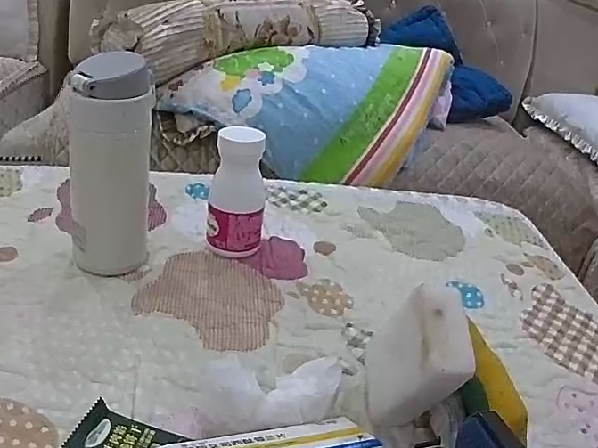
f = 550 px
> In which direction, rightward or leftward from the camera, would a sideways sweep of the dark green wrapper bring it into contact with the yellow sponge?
rightward
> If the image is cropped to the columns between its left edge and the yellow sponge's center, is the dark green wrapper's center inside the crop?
yes
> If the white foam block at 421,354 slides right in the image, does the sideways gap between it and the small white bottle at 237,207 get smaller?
no
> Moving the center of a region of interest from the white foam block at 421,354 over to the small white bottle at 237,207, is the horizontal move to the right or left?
left
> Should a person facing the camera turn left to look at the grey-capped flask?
no
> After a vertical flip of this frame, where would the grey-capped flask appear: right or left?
left
